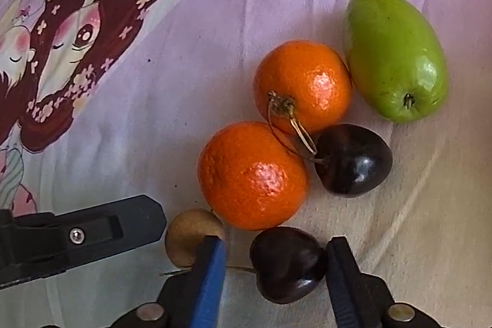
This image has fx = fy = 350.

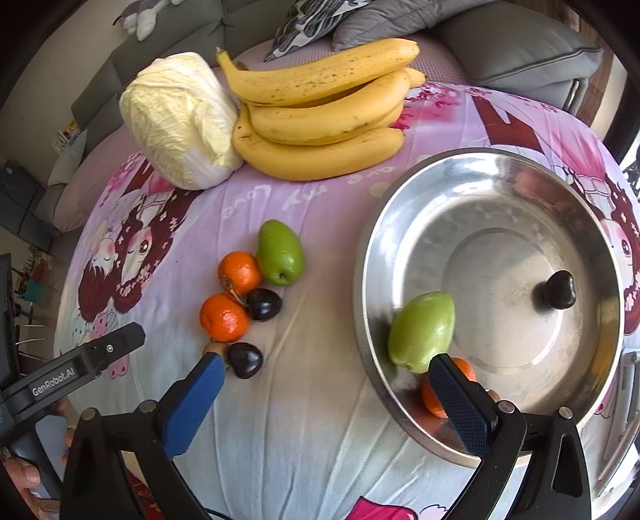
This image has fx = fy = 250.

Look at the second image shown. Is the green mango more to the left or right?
Right

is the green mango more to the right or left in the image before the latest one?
Right

